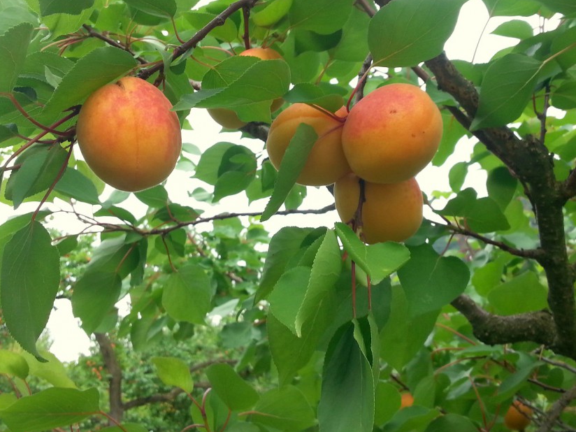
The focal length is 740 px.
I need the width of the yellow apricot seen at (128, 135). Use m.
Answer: 0.050m
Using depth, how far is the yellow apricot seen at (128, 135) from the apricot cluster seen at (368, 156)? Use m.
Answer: 0.109m
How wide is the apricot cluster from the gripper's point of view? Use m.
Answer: 0.078m
